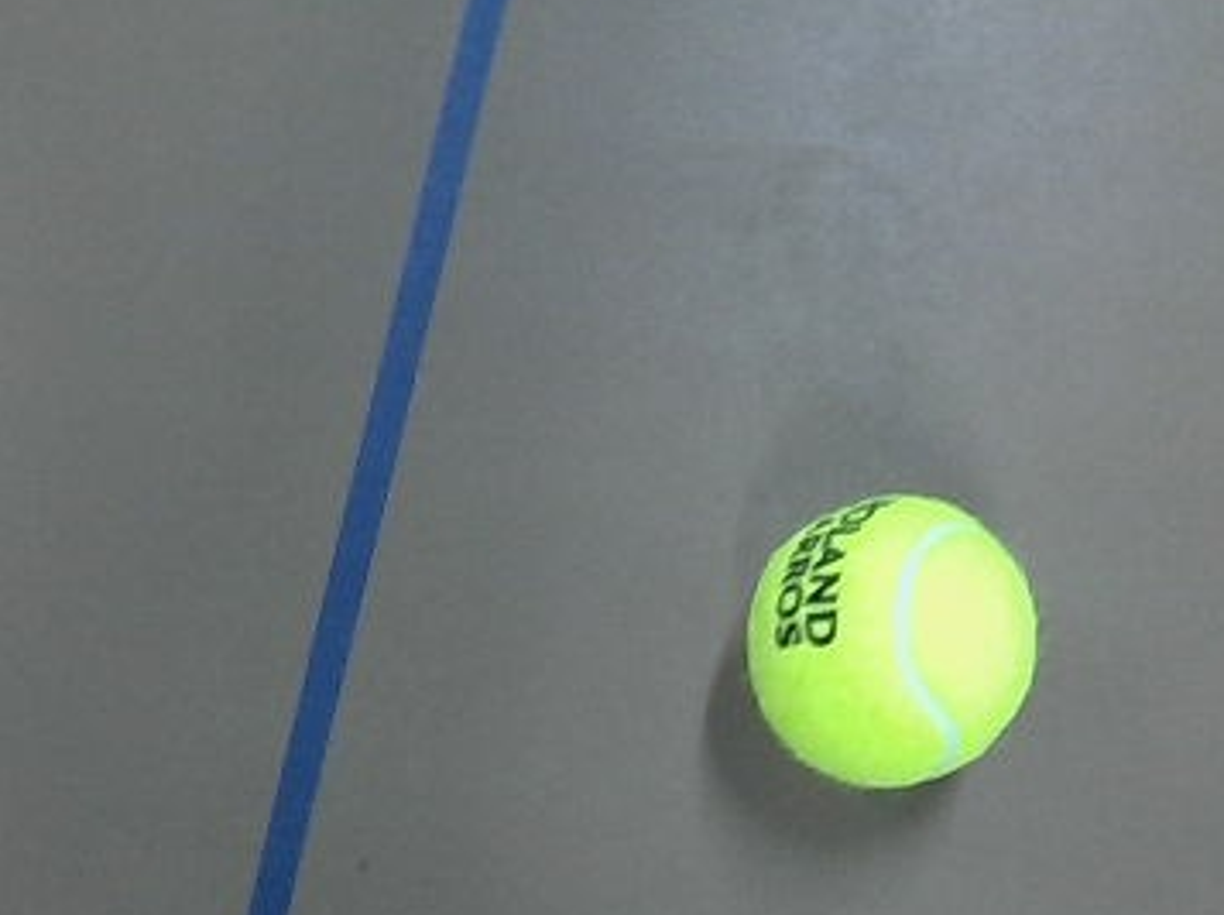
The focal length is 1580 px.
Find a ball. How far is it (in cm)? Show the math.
Pixel: (896, 615)
Edges: (786, 745), (992, 539)
Size in the image = sqrt((992 - 786)^2 + (745 - 539)^2) = 291 px
Physical size: about 6.5 cm
Depth = focal length * physical size / size in the image = 1580 * 6.5 / 291 = 35.3 cm
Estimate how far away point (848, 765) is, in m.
0.354
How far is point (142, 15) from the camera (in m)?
0.411
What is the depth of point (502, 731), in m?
0.403
